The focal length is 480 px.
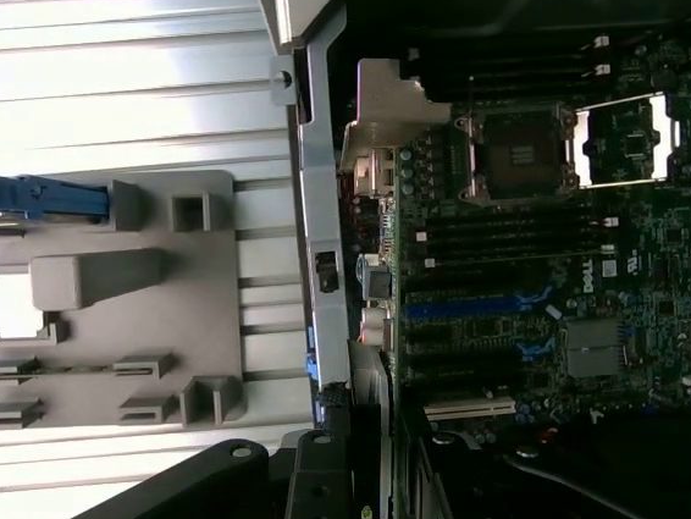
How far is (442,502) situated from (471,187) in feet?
1.044

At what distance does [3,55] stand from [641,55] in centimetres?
51.0

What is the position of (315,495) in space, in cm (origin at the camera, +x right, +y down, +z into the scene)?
(-0.5, 4.2, 8.4)

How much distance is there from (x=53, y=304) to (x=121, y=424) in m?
0.165

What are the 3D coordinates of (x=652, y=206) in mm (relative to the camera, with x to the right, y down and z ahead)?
(247, -42, 384)

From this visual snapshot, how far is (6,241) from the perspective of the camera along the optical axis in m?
0.388

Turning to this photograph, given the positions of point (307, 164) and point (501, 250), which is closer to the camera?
point (307, 164)

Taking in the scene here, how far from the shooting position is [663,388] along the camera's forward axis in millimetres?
393

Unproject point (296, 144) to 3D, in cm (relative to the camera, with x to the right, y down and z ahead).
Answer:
(-3.8, -8.9, 37.3)

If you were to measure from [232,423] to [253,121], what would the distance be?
253mm

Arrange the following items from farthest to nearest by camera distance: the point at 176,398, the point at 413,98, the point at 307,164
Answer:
the point at 176,398 → the point at 307,164 → the point at 413,98

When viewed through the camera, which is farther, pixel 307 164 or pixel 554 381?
pixel 554 381

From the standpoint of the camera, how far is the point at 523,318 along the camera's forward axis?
38.7 cm

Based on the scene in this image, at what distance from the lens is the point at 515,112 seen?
37.4cm

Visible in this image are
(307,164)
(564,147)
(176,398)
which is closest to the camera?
(307,164)

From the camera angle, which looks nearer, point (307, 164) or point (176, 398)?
point (307, 164)

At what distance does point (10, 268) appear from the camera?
378 millimetres

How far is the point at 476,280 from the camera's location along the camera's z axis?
383 millimetres

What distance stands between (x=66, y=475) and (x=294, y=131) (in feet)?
1.156

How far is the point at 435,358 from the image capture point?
38.6 cm

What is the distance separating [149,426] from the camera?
16.06 inches

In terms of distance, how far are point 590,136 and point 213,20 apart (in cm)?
30.9

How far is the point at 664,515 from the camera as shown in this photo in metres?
0.076
